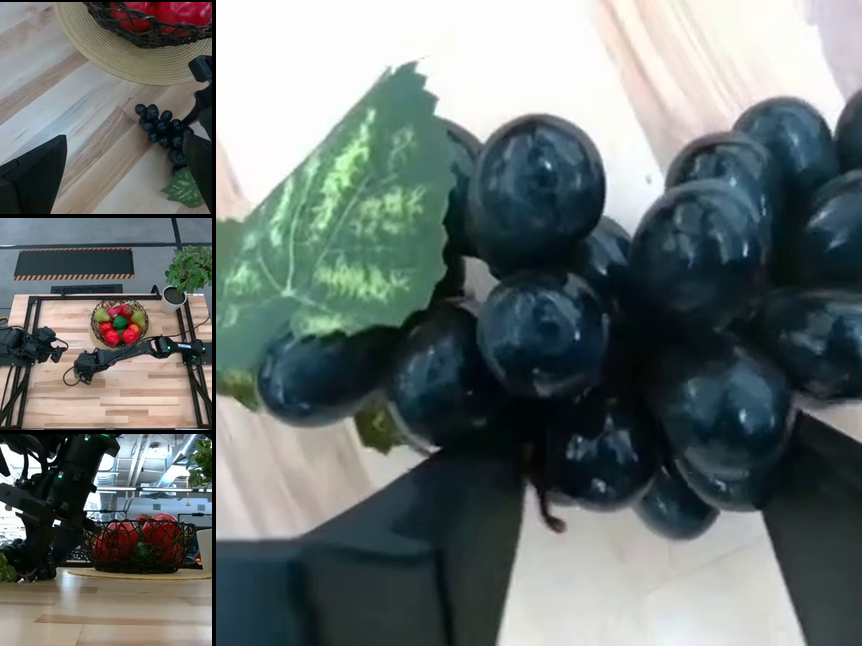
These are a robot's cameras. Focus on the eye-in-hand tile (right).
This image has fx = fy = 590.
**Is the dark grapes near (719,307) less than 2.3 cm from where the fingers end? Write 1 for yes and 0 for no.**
0

